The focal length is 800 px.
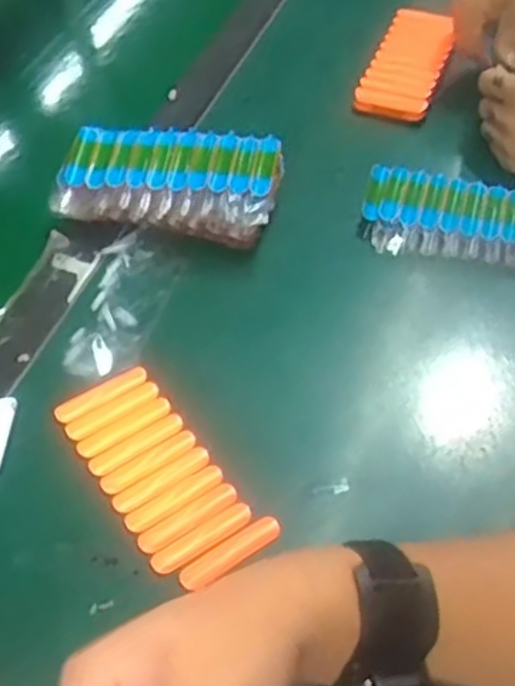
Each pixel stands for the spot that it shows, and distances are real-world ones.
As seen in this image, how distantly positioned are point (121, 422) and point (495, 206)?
331 mm

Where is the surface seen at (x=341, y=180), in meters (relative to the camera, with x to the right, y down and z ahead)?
(0.067, -0.129, 0.634)

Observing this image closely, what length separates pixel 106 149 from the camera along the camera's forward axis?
2.034 ft

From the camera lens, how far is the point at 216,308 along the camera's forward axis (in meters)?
0.626

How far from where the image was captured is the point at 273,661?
29.3 cm

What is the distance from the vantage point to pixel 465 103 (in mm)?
662

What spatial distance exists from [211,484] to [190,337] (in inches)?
7.13

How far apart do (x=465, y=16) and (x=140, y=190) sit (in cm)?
33.8

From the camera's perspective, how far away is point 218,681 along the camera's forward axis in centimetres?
27.9

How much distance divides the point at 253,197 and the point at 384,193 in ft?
0.360

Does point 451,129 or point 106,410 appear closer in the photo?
point 106,410

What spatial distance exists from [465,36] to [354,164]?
7.02 inches

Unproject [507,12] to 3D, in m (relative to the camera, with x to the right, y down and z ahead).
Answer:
(0.216, -0.286, 0.690)

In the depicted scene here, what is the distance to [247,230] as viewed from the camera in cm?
59.0

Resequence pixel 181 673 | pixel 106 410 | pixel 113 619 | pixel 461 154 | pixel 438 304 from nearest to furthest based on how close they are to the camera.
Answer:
1. pixel 181 673
2. pixel 113 619
3. pixel 106 410
4. pixel 438 304
5. pixel 461 154

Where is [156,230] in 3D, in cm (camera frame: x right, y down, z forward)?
(-7.4, -8.3, 59.6)

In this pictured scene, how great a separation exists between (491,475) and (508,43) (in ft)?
1.350

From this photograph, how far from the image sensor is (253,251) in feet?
1.979

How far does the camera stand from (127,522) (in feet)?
1.531

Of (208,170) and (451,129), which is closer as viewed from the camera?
(208,170)

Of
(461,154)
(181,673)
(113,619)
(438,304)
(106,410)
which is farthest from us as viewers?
(461,154)

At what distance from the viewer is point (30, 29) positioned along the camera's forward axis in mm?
2067
